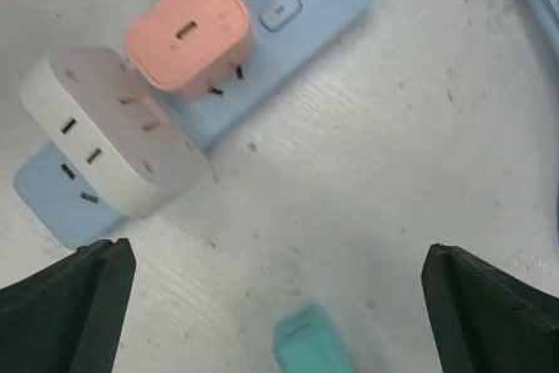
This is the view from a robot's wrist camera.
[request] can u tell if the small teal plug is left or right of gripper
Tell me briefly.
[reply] To grasp the small teal plug, the jaws have to slide right.
